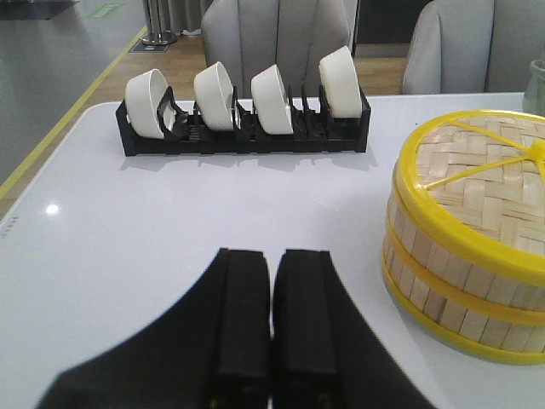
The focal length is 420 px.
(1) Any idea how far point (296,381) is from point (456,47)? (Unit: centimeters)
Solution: Around 108.5 cm.
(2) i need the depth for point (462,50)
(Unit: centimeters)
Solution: Around 100.4 cm.
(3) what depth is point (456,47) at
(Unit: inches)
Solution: Around 39.4 in.
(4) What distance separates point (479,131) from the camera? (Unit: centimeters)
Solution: Around 41.1 cm.
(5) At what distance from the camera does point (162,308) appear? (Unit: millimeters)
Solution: Around 440 mm.
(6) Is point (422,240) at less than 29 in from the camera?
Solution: Yes.
